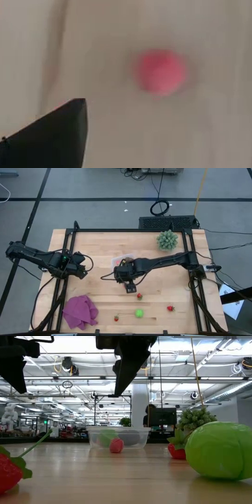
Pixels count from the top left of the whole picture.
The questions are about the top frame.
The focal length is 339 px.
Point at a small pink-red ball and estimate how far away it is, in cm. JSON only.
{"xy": [158, 71], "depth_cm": 20.6}
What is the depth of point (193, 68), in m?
0.227
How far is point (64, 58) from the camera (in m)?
0.224
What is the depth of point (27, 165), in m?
0.066
